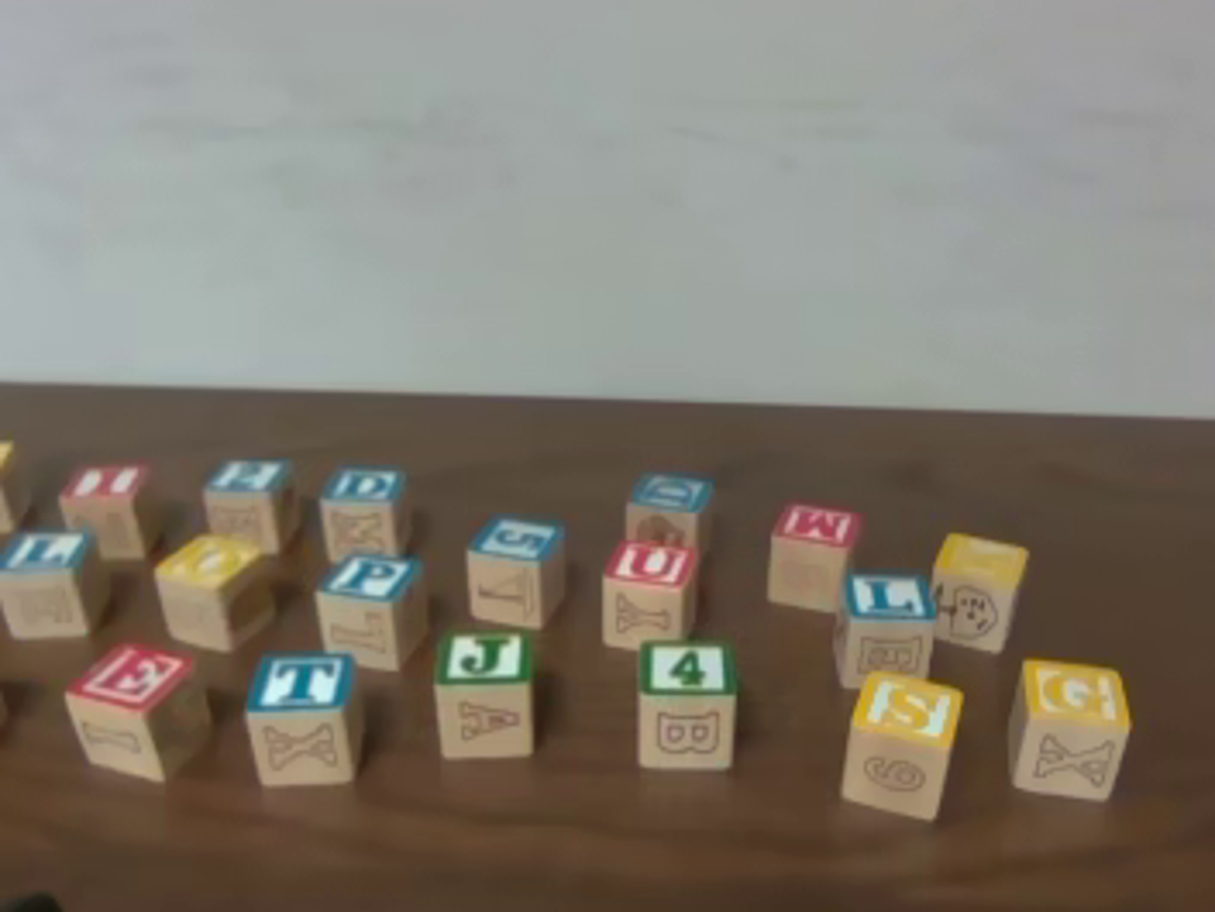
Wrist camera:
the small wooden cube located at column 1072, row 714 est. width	0.03 meters
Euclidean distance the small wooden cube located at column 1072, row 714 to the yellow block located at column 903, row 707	0.05 meters
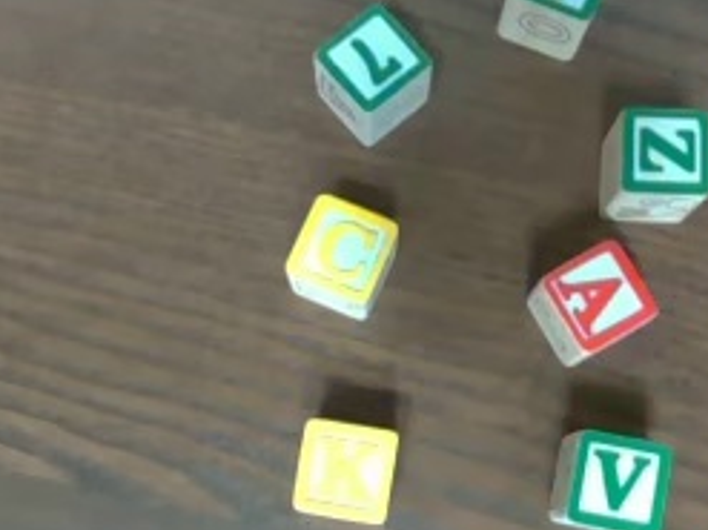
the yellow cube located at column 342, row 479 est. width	0.03 meters
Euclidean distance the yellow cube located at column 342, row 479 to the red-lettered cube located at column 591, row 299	0.10 meters
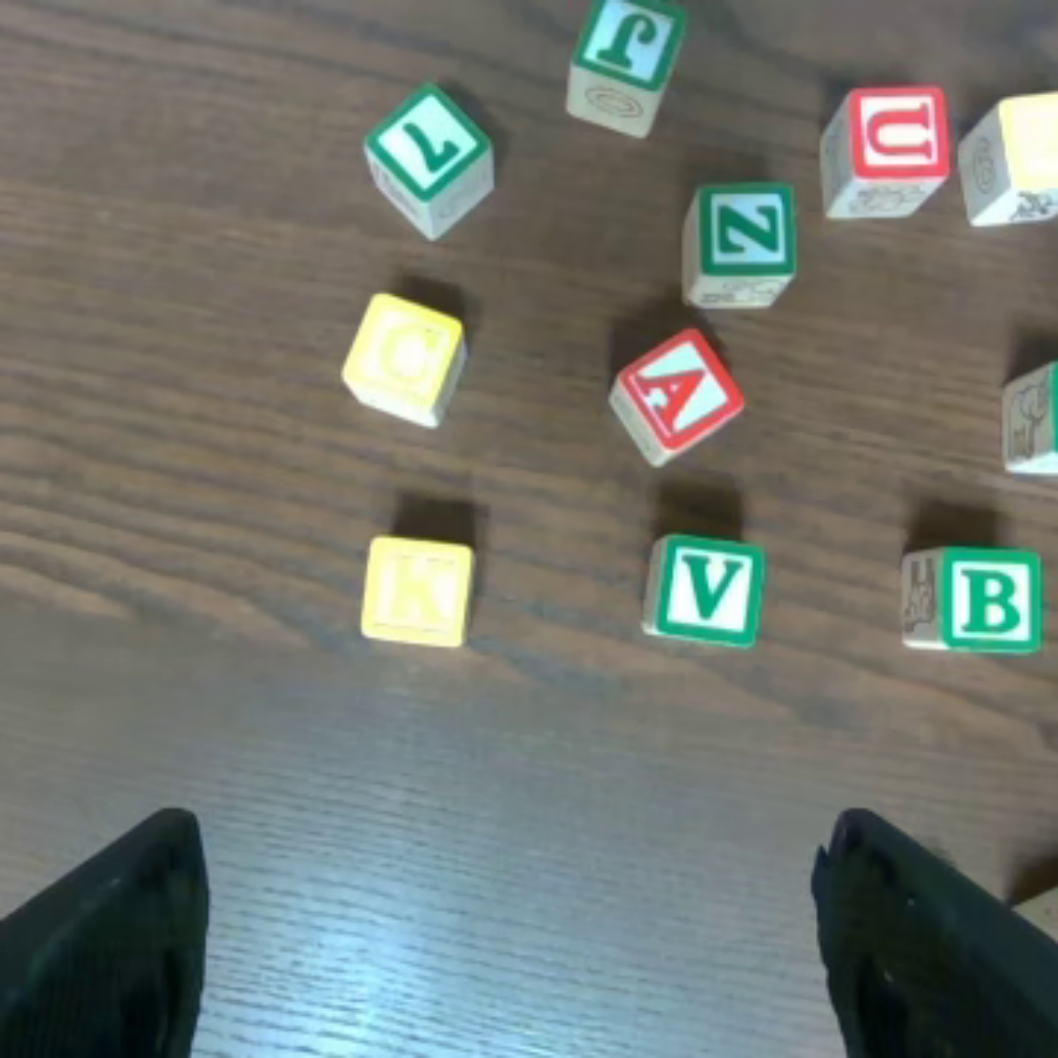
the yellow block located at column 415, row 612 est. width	0.03 meters
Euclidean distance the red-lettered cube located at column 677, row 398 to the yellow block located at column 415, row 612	0.10 meters
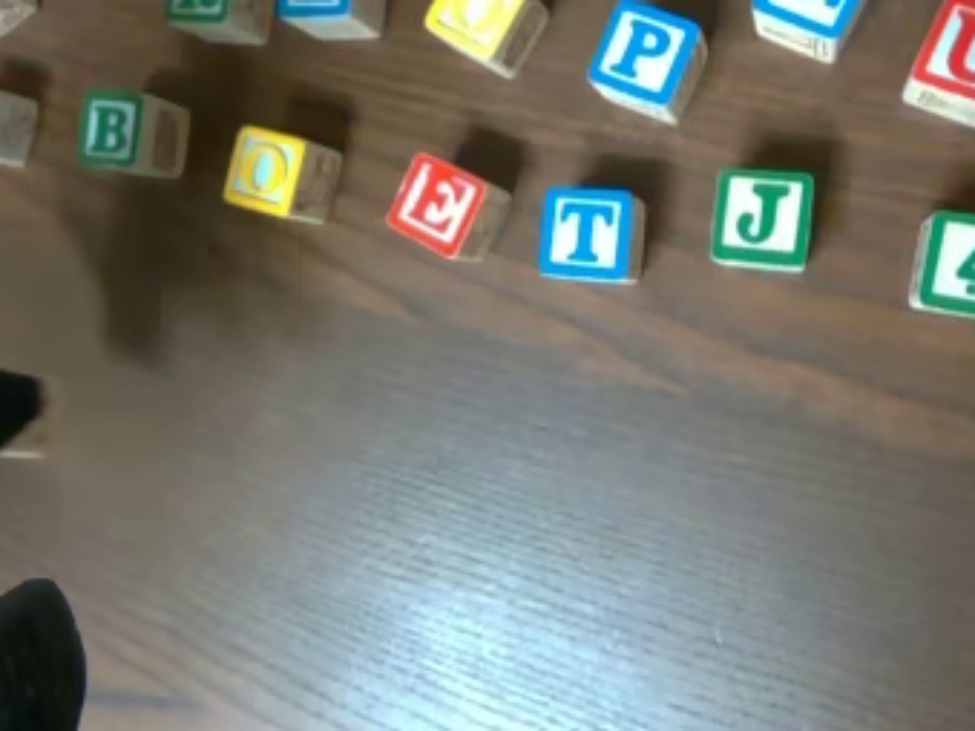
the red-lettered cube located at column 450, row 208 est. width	0.04 meters
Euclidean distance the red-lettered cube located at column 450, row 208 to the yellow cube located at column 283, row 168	0.07 meters
